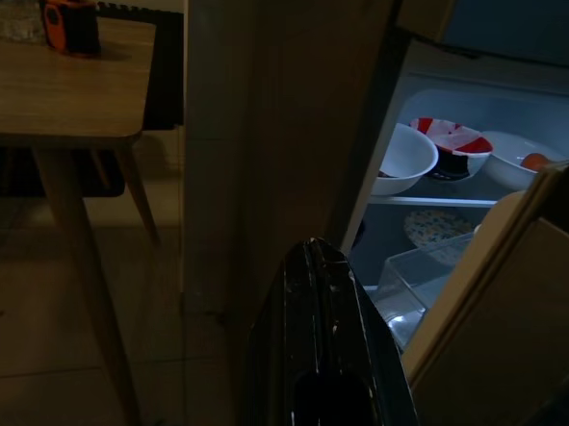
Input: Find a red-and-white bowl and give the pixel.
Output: (450,139)
